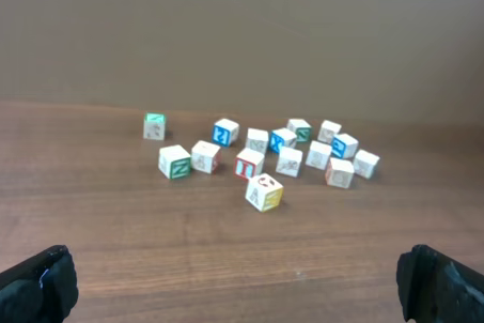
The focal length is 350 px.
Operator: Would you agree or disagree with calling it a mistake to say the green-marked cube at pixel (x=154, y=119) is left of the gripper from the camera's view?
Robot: disagree
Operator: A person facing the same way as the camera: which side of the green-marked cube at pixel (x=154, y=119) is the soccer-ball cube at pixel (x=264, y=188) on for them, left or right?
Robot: right
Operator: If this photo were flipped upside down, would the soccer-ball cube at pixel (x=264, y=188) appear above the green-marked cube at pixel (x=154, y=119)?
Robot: yes
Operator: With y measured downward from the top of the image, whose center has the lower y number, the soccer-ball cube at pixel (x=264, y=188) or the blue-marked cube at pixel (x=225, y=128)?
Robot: the blue-marked cube
